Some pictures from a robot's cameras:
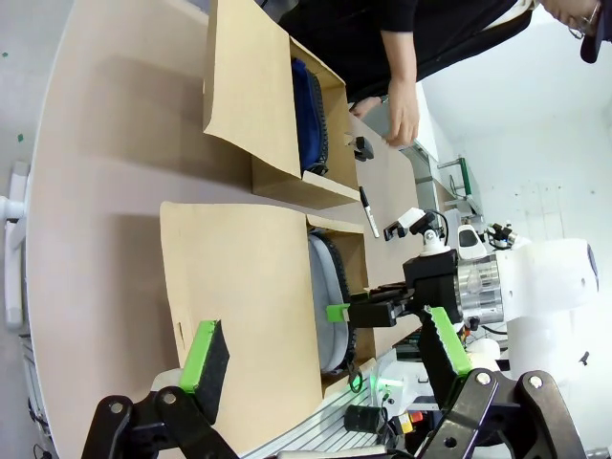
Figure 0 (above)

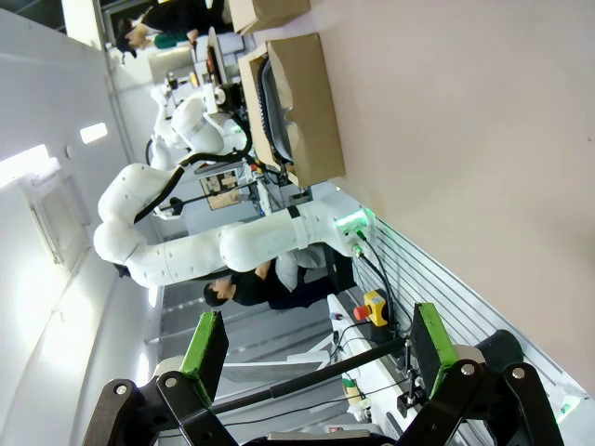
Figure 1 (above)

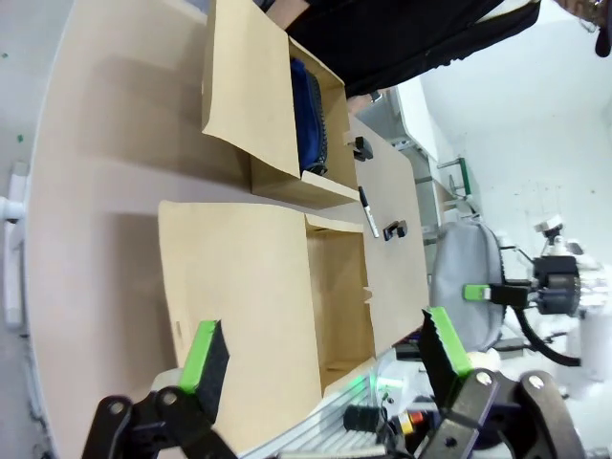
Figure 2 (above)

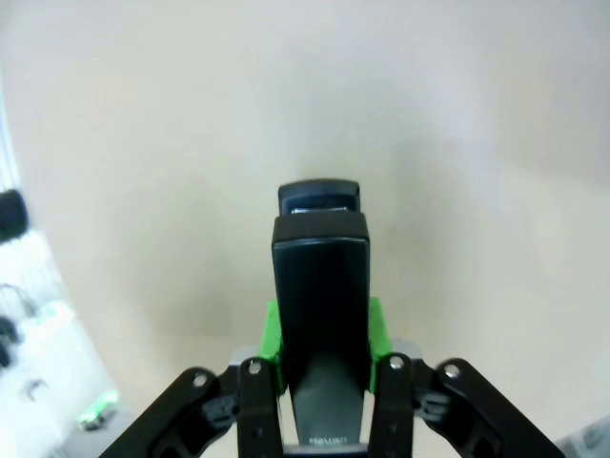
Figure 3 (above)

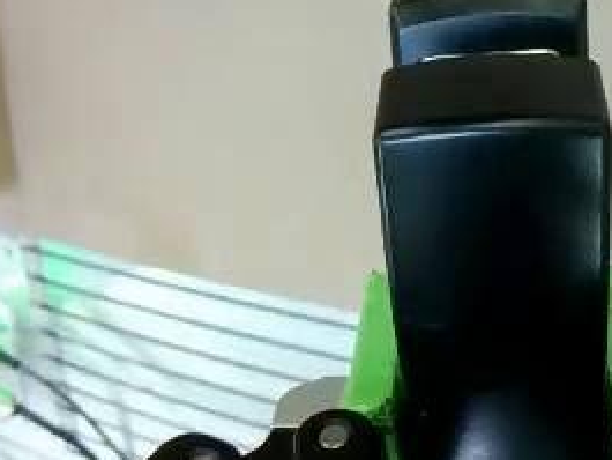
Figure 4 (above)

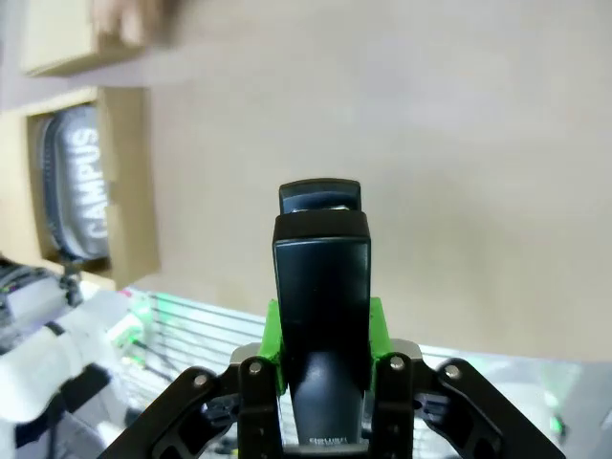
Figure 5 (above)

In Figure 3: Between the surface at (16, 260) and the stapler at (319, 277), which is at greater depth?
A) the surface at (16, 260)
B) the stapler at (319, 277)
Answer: A
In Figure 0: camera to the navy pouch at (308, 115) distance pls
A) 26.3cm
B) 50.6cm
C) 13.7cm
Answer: B
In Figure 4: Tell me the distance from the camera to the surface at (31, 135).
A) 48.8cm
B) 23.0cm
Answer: A
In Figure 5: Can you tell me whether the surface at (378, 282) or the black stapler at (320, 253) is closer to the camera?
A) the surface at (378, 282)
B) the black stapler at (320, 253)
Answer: B
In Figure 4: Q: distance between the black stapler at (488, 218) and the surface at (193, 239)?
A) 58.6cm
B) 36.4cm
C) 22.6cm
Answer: B
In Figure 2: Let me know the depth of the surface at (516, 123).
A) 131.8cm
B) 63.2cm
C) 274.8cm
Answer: C
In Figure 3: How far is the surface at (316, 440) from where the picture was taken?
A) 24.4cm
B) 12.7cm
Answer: B
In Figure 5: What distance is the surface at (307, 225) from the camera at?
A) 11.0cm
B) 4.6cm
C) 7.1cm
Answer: A
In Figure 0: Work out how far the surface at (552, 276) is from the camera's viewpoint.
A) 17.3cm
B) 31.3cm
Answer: B
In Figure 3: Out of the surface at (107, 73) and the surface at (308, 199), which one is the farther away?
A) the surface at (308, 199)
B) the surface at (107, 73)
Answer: B
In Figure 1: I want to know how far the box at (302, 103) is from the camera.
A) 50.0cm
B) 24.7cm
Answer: A
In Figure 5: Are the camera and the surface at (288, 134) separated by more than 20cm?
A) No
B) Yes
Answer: B
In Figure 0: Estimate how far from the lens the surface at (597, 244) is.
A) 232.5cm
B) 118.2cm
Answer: A
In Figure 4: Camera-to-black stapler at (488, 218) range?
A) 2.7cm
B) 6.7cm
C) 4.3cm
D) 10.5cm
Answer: D
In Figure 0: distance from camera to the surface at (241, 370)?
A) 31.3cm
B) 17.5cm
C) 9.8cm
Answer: A
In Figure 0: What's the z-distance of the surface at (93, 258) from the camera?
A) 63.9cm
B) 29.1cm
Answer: B
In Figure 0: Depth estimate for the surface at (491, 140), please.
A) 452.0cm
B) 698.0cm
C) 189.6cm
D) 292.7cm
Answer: D
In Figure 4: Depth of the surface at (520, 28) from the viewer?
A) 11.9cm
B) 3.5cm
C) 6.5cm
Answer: A
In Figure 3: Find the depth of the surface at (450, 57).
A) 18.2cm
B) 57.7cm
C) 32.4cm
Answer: A
